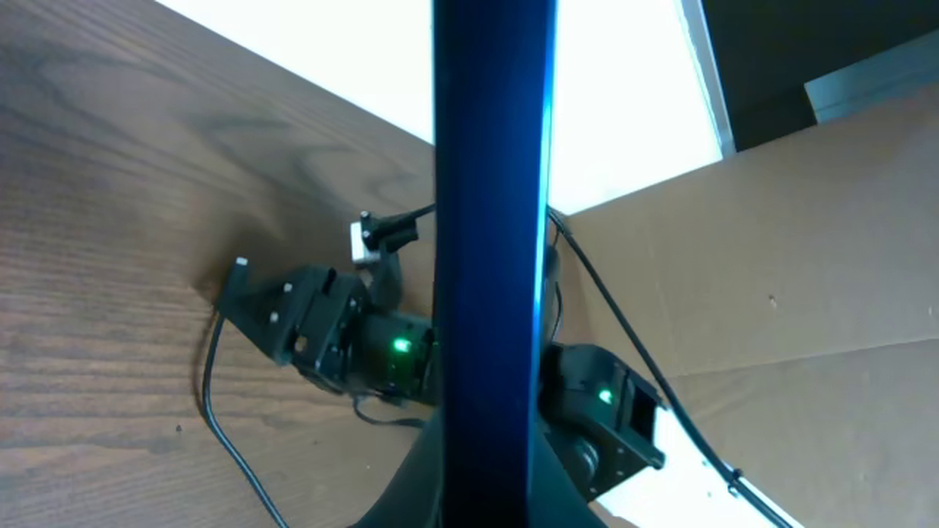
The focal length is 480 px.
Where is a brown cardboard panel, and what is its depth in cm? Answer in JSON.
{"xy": [794, 264], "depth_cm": 87.7}
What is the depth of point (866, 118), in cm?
82.5
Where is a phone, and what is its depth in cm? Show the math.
Position in the image: (493, 220)
Endpoints: (436, 264), (542, 264)
Apparent size = 542 - 436 = 106 px
Real size ≈ 1.2 cm
Distance = focal length · real size / apparent size = 480 · 1.2 / 106 = 5.4 cm
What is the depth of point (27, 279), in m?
0.270
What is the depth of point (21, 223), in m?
0.275
